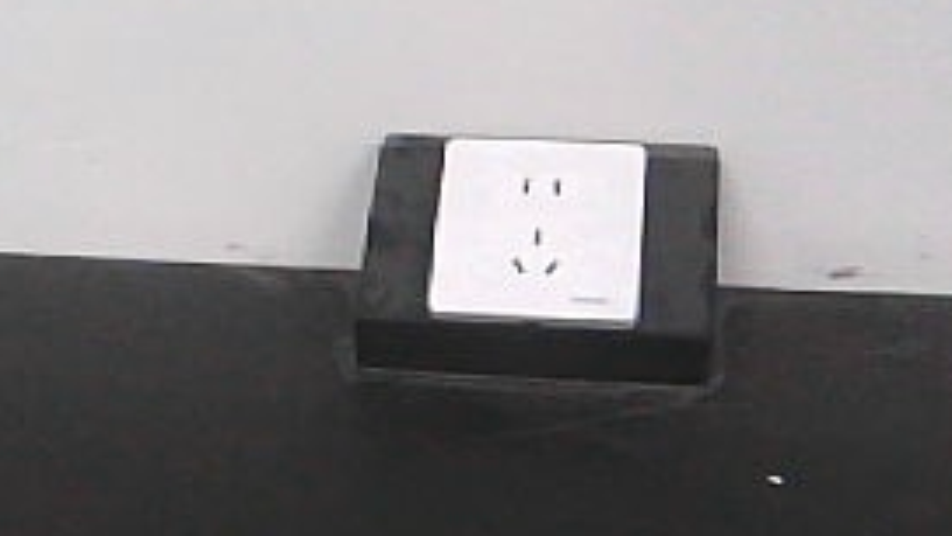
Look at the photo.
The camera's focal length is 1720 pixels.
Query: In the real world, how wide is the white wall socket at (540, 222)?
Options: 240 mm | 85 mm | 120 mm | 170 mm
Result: 85 mm
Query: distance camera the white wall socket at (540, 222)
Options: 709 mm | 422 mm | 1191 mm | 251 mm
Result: 709 mm
